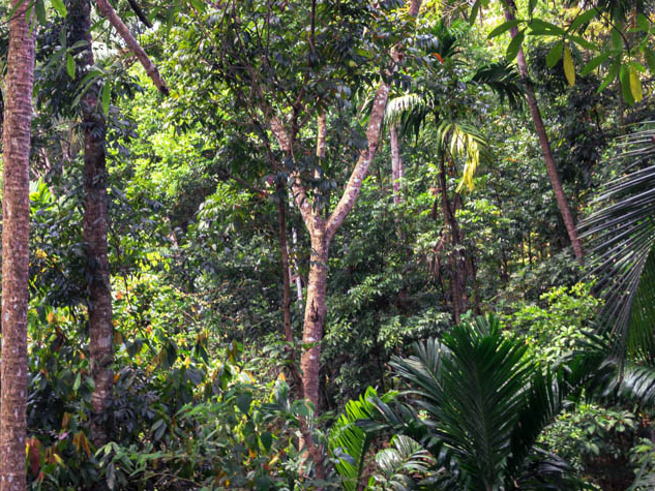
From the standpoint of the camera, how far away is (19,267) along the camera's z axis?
10.8 feet

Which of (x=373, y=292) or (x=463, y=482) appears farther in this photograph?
(x=373, y=292)

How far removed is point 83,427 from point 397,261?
10222mm

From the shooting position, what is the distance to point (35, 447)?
3.97 metres

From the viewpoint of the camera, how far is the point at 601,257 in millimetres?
3682

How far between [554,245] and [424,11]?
5776 mm

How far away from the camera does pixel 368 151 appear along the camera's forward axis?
21.6 feet

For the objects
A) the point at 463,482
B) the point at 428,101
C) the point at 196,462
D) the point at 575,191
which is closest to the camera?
the point at 196,462

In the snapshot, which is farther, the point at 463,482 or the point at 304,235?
the point at 304,235

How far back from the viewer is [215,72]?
4784mm

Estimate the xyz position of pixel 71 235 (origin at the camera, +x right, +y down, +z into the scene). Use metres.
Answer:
(-1.69, -0.07, 4.63)

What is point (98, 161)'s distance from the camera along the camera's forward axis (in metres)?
4.40

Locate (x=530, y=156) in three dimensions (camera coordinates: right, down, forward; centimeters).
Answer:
(363, -158, 1359)

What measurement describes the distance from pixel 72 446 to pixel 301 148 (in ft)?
9.02

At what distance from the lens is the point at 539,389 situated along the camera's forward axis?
458 cm

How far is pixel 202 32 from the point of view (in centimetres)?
483

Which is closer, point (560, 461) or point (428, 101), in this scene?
point (560, 461)

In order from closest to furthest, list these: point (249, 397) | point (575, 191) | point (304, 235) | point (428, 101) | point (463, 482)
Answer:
point (249, 397), point (463, 482), point (428, 101), point (304, 235), point (575, 191)

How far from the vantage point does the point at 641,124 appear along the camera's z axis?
3.48 m

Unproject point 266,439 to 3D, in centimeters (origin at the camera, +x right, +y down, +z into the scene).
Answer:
(-27, 86, 308)

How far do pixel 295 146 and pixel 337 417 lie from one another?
1.93 m

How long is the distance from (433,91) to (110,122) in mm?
2828

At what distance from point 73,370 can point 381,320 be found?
9564mm
